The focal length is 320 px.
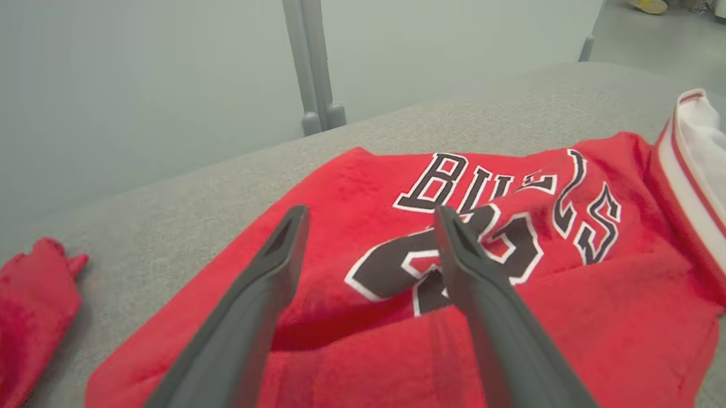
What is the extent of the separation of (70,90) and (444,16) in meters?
0.673

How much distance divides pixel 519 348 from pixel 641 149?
23.1cm

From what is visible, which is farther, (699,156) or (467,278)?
(699,156)

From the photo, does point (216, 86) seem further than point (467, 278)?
Yes

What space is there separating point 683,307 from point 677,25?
2703mm

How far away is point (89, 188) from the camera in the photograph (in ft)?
1.672

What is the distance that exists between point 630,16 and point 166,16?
2.743 metres

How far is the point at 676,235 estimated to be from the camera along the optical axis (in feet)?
0.591

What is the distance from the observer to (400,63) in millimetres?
678

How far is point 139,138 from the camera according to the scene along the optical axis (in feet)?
1.652

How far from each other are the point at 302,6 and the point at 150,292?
19.55 inches

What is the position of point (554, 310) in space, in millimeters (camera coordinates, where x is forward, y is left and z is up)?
(140, -86, -48)

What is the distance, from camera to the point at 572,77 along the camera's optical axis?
0.418 meters

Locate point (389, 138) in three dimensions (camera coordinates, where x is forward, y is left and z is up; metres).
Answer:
(0.306, -0.026, 0.064)

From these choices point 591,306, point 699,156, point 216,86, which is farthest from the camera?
point 216,86

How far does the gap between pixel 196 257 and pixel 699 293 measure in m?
0.300

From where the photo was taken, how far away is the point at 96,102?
442 millimetres

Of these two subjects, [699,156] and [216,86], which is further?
[216,86]

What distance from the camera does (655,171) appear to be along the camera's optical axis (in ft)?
0.641

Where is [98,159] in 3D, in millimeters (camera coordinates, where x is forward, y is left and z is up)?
(490, 423, 71)

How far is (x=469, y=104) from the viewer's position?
36.3 centimetres

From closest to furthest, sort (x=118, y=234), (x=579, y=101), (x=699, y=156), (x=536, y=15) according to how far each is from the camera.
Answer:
(x=699, y=156), (x=118, y=234), (x=579, y=101), (x=536, y=15)

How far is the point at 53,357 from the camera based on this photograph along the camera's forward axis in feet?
0.532
